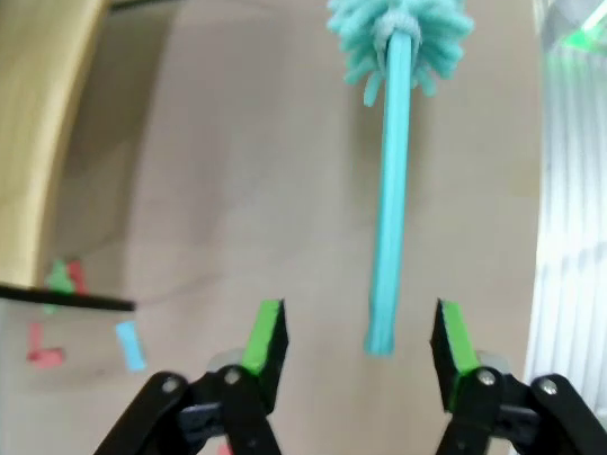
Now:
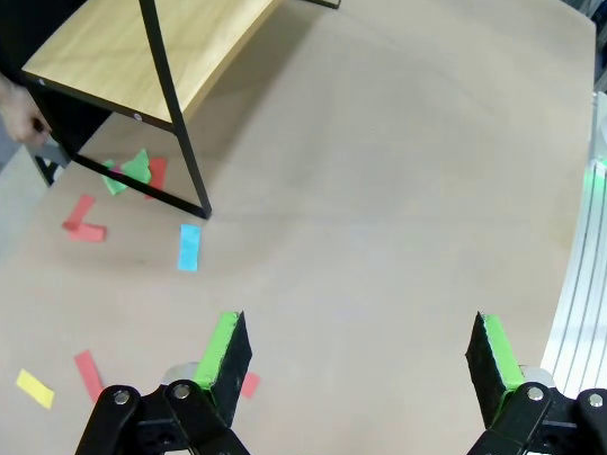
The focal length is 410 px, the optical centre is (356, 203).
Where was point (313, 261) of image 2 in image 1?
[246, 321]
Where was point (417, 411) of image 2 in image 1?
[400, 438]
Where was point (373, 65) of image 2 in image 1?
[247, 49]
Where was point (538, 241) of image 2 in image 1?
[498, 202]
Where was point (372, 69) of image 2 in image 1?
[246, 54]
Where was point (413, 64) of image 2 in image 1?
[294, 26]
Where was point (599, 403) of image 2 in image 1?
on the gripper
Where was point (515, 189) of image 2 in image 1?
[455, 145]
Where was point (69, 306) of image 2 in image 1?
[67, 429]
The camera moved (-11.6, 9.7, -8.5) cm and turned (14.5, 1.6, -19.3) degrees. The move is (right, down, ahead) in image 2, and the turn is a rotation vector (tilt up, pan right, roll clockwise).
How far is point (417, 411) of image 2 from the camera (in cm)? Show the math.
Same point in image 1: (400, 438)
Lens distortion: too large to triangulate
Depth ≈ 36.1 cm
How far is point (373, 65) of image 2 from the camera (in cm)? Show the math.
Same point in image 1: (247, 49)
Lens distortion: too large to triangulate
Depth ≈ 55.7 cm
